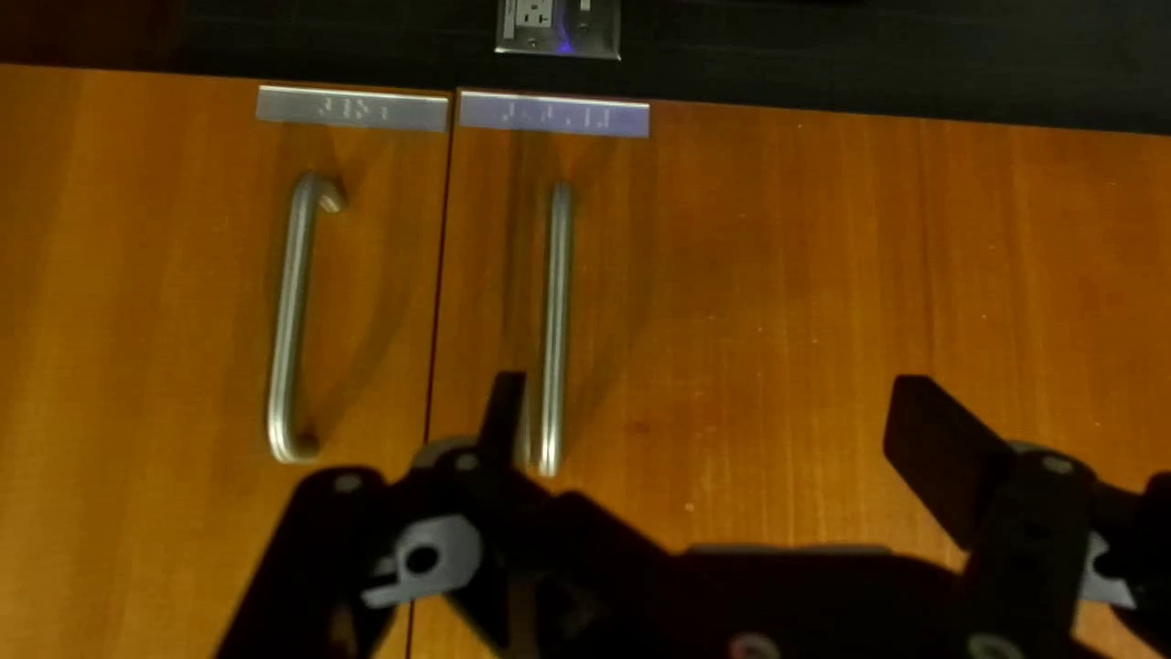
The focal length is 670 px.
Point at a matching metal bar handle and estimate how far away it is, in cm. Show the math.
Position in the image: (289, 320)
Endpoints: (288, 464), (317, 174)
Apparent span = sqrt((317 - 288)^2 + (464 - 174)^2) = 291 px
True span: about 10.0 cm
Distance from the camera = focal length * true span / apparent span = 670 * 10.0 / 291 = 23.0 cm
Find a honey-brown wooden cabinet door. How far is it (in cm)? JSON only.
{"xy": [787, 302], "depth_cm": 26.0}
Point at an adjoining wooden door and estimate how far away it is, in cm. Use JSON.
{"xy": [137, 275], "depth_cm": 25.4}
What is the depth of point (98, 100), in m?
0.27
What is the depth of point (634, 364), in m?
0.25
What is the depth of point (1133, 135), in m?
0.28
